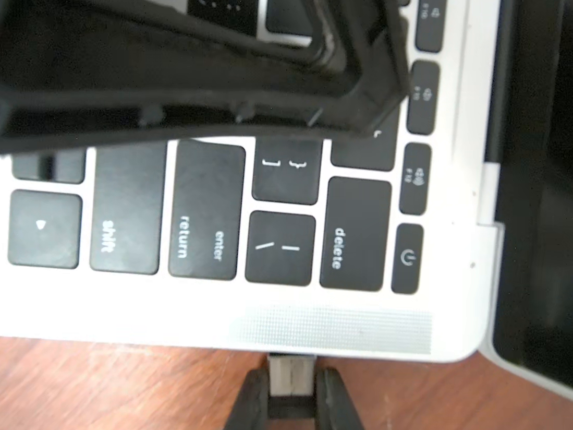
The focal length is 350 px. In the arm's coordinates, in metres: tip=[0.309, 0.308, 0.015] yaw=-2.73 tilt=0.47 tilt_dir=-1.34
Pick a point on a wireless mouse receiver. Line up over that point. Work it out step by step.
Wireless mouse receiver: pixel (292, 371)
Spot straight below the gripper: (303, 393)
Error right in the picture ≈ -0.003 m
Error up in the picture ≈ 0.007 m
Picture right, in the arm's axes = (cos(yaw), sin(yaw)) = (cos(-2.73), sin(-2.73)) = (-0.916, -0.400)
Picture up, in the arm's axes = (-sin(yaw), cos(yaw)) = (0.400, -0.916)
Move = error right · picture right + error up · picture up = -0.003 · (-0.916, -0.400) + 0.007 · (0.400, -0.916) = (0.006, -0.005) m
Target = tip + move = (0.309, 0.308) + (0.006, -0.005) = (0.315, 0.303) m
Distance to move = √(0.006² + (-0.005)²) = 0.008 m
Lined up before moving (within 0.02 m)? 0.008 < 0.02, so yes
